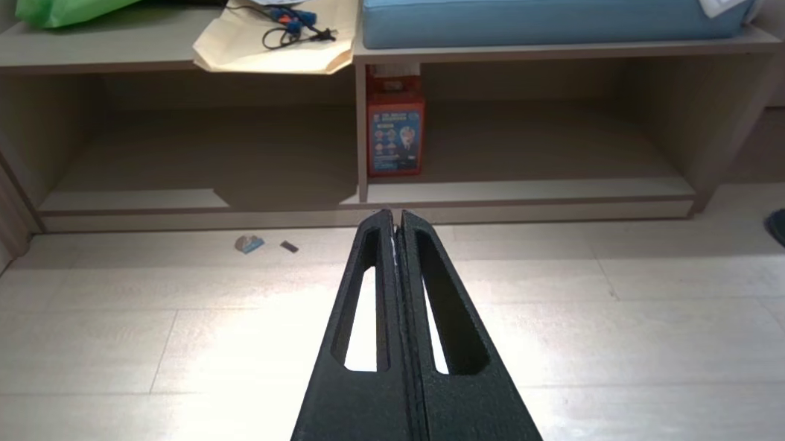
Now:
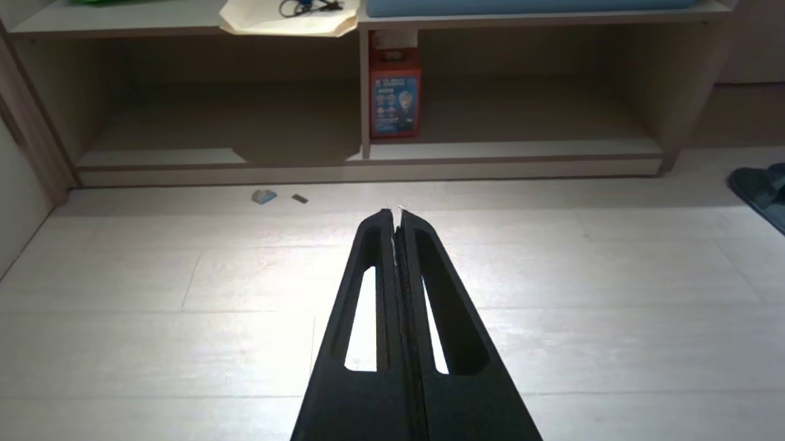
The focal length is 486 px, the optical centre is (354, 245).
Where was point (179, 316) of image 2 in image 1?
[148, 397]
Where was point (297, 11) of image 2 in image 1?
[283, 42]
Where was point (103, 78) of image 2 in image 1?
[71, 108]
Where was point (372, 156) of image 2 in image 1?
[369, 198]
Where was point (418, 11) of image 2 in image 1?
[422, 42]
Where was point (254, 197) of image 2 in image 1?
[238, 245]
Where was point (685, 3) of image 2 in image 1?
[728, 32]
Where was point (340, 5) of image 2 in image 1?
[333, 35]
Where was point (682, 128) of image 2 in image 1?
[717, 168]
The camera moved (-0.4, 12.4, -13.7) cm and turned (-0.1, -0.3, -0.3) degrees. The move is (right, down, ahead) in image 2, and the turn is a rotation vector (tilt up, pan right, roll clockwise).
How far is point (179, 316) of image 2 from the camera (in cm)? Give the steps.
Same point in image 1: (148, 397)
Lens distortion: small
Without the rotation = (148, 397) rotated by (0.1, 0.3, 0.3) degrees = (150, 395)
Shift in y = 395 - 316 = 79 px
Pixels from centre = 395 - 245 = 150 px
Depth = (focal length * move down - pixels from centre * move ahead) / shift = (486 * 12.4 - 150 * (-13.7)) / 79 = (6026.4 - (-2055)) / 79 = 8081.4 / 79 = 102.3 cm
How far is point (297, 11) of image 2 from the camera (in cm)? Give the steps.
Same point in image 1: (283, 42)
Lens distortion: small
Without the rotation = (283, 42) rotated by (0.1, 0.3, 0.3) degrees = (287, 41)
Shift in y = 41 - 11 = 30 px
Pixels from centre = 41 - 245 = -204 px
Depth = (focal length * move down - pixels from centre * move ahead) / shift = (486 * 12.4 - (-204) * (-13.7)) / 30 = (6026.4 - 2794.8) / 30 = 3231.6 / 30 = 107.7 cm
